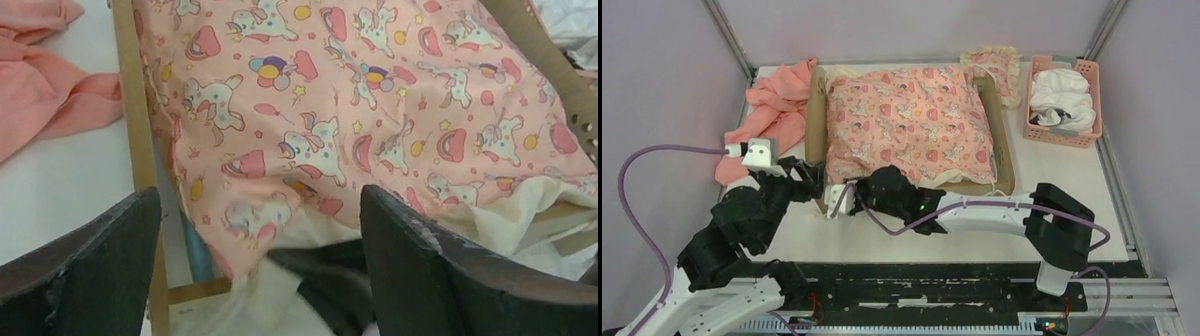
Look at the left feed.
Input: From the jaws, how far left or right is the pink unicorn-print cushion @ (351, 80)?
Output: right by 71mm
